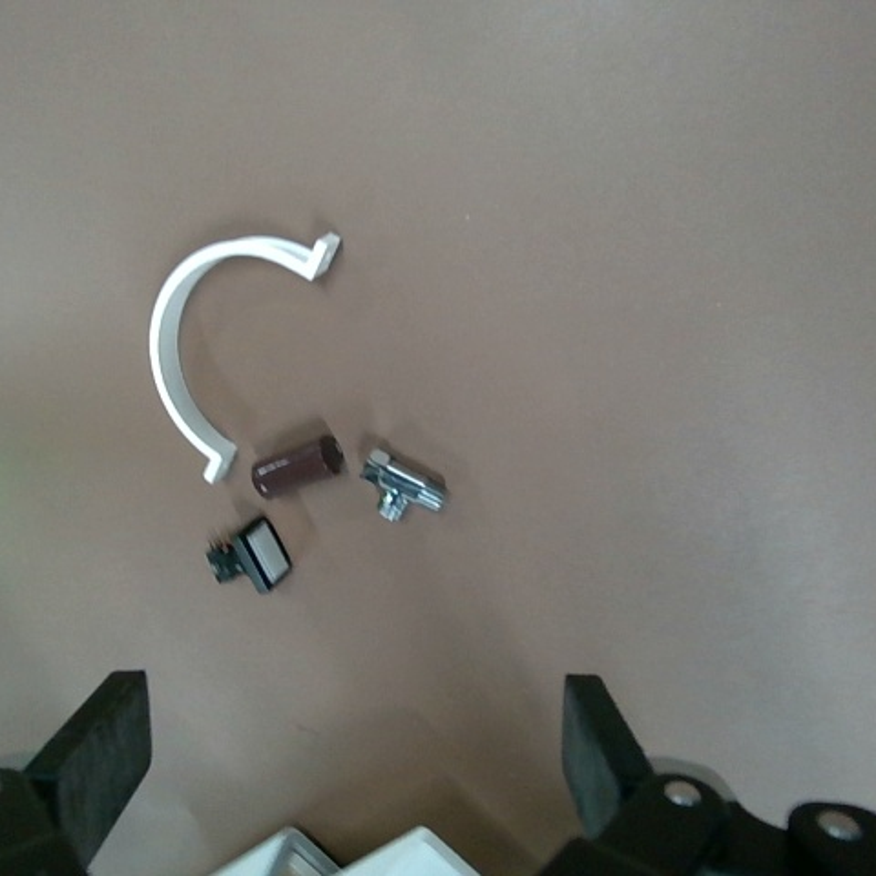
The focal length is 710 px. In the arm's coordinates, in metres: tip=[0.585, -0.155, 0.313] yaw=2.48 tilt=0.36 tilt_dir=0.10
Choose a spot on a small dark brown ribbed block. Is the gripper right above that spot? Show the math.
Small dark brown ribbed block: at (294, 462)
Going straight down, the gripper lands at: (511, 384)
Gap right in the picture ≈ -0.146 m
Gap up in the picture ≈ -0.059 m
Picture right, in the arm's axes = (cos(yaw), sin(yaw)) = (cos(2.48), sin(2.48)) = (-0.789, 0.614)
Picture up, in the arm's axes = (-sin(yaw), cos(yaw)) = (-0.614, -0.789)
Move = gap right × picture right + gap up × picture up = -0.146 × (-0.789, 0.614) + (-0.059) × (-0.614, -0.789) = (0.151, -0.043) m
Target = tip + move = (0.585, -0.155) + (0.151, -0.043) = (0.736, -0.198) m
Distance to move = √(0.151² + (-0.043)²) = 0.157 m
Lined up (within 0.02 m)? 0.157 ≥ 0.02, so no
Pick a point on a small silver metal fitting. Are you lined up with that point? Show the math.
Small silver metal fitting: at (406, 486)
Going straight down, the gripper lands at: (511, 384)
Gap right in the picture ≈ -0.067 m
Gap up in the picture ≈ -0.071 m
Picture right, in the arm's axes = (cos(yaw), sin(yaw)) = (cos(2.48), sin(2.48)) = (-0.789, 0.614)
Picture up, in the arm's axes = (-sin(yaw), cos(yaw)) = (-0.614, -0.789)
Move = gap right × picture right + gap up × picture up = -0.067 × (-0.789, 0.614) + (-0.071) × (-0.614, -0.789) = (0.096, 0.015) m
Target = tip + move = (0.585, -0.155) + (0.096, 0.015) = (0.681, -0.140) m
Distance to move = √(0.096² + 0.015²) = 0.097 m
Lined up (within 0.02 m)? 0.097 ≥ 0.02, so no
